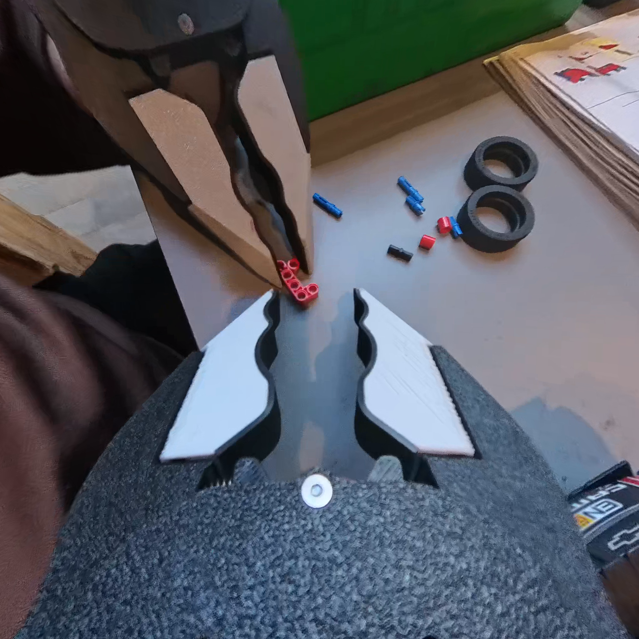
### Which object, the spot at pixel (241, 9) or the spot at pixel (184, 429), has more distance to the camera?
The spot at pixel (241, 9).

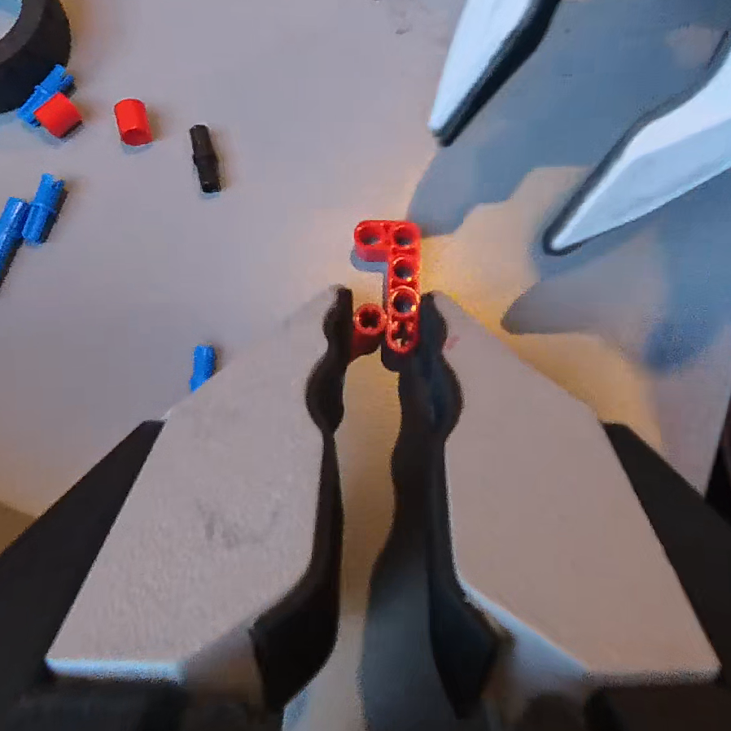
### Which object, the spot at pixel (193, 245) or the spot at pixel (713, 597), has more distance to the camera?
The spot at pixel (193, 245).

